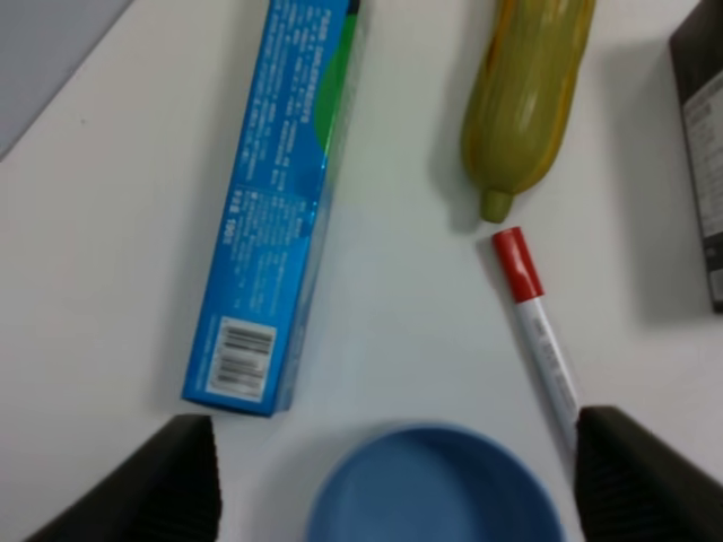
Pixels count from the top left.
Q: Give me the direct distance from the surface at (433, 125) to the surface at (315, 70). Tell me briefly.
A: Roughly 8.3 cm.
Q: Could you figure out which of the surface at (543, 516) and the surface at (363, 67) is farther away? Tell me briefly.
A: The surface at (363, 67), it's more distant.
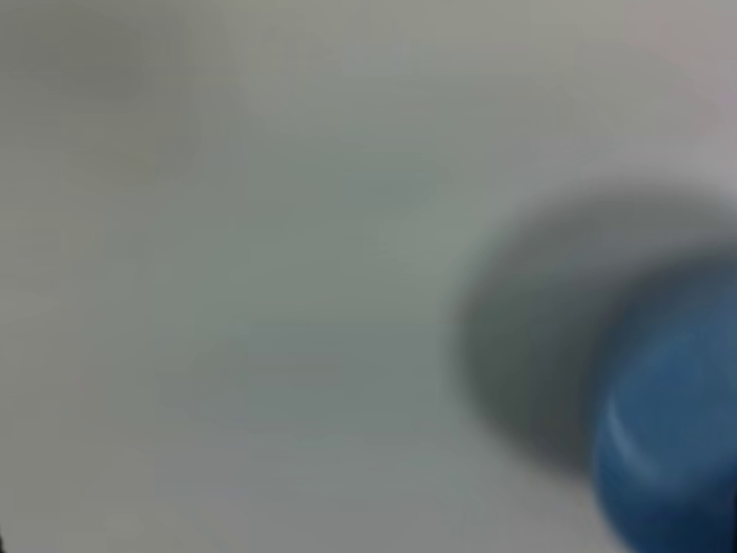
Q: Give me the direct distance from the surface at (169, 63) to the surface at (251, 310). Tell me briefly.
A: Roughly 8.8 cm.
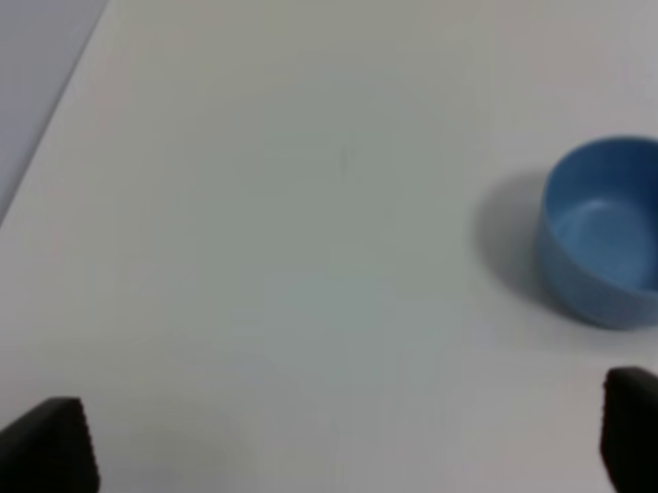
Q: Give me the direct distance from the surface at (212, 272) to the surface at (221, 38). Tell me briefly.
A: Roughly 25.0 cm.
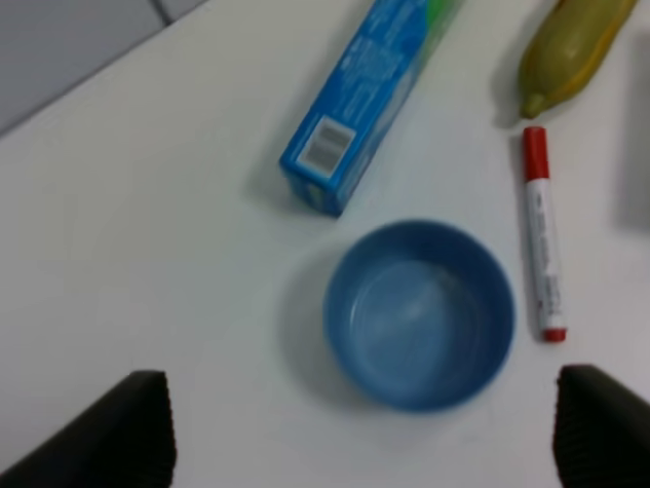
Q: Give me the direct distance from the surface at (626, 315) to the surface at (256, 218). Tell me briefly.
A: Roughly 26.8 cm.
